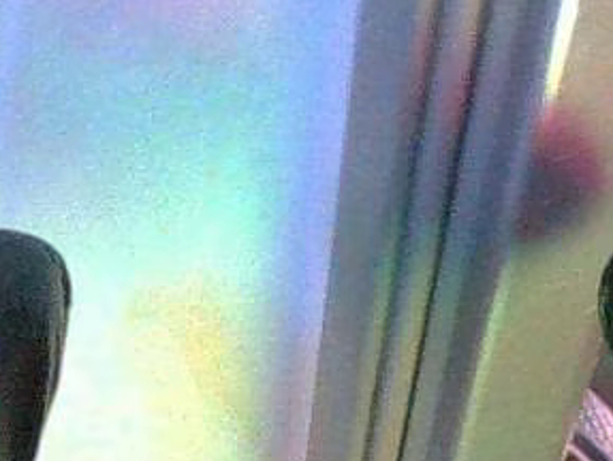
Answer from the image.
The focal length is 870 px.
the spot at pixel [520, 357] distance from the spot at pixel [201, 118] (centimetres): 6
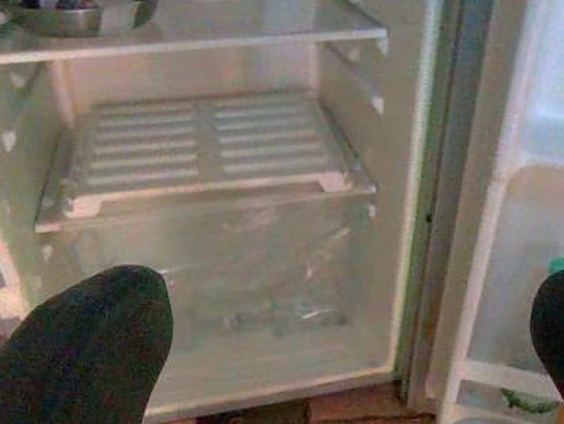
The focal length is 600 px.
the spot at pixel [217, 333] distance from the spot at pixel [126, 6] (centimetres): 39
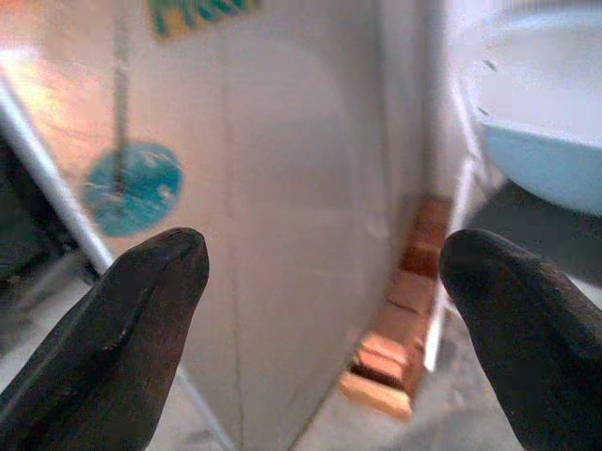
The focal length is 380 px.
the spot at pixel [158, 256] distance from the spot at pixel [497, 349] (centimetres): 7
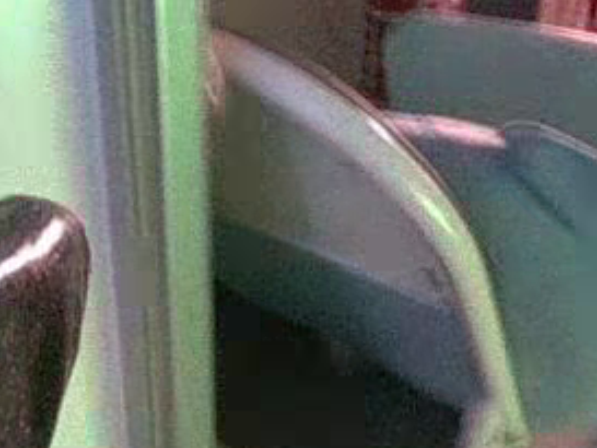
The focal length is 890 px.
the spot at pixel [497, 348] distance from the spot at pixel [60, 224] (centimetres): 41
